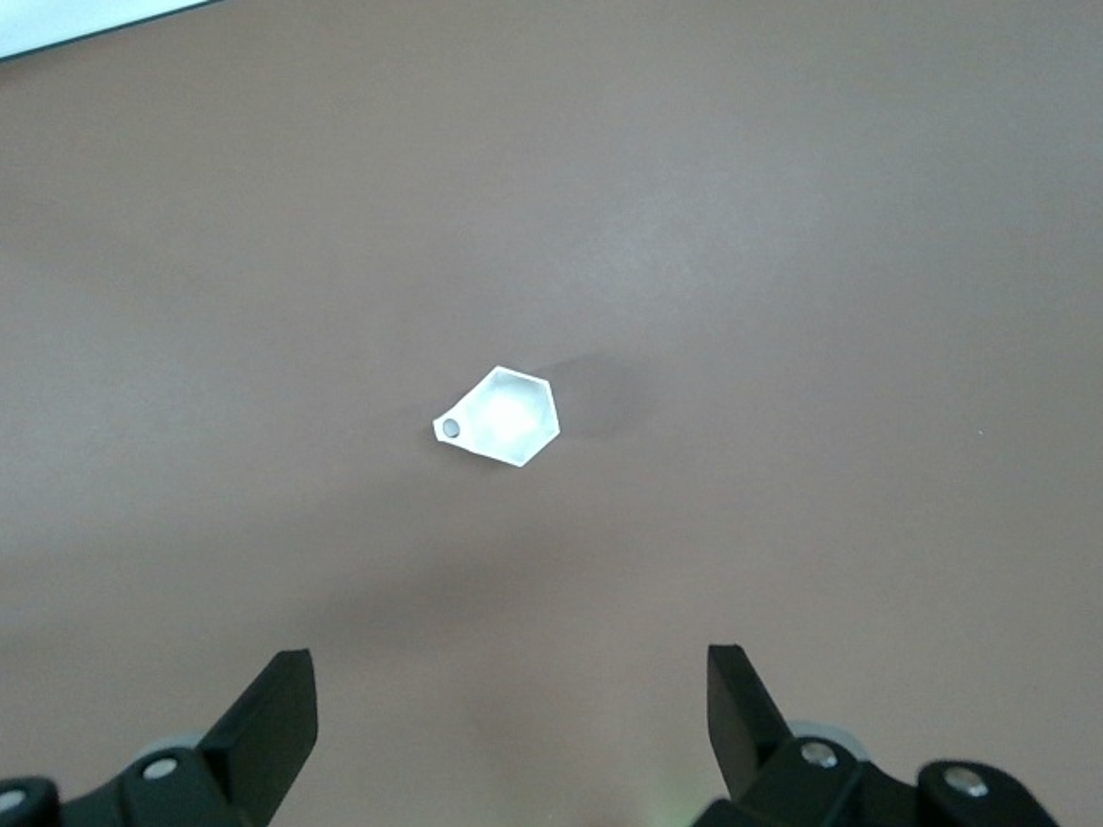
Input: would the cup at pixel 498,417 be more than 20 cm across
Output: nope
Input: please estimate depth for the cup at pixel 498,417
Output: approx. 62.6 cm
